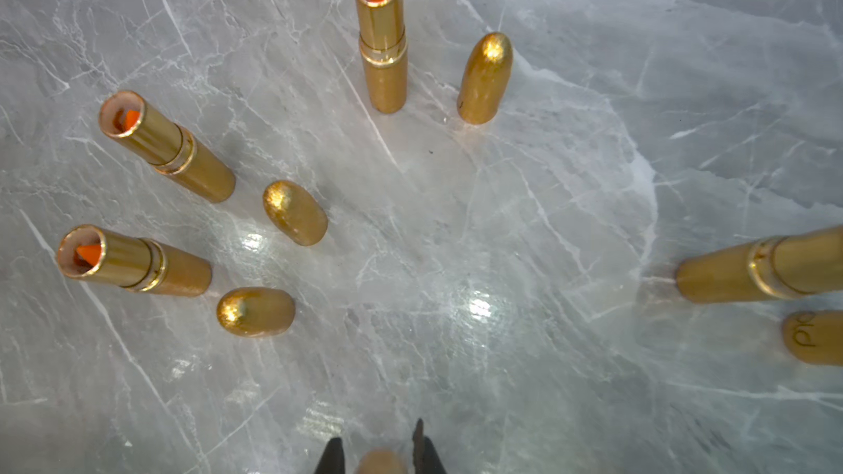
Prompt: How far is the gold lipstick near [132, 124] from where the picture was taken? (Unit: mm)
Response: around 116 millimeters

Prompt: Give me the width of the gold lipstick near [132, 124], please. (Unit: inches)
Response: around 0.7 inches

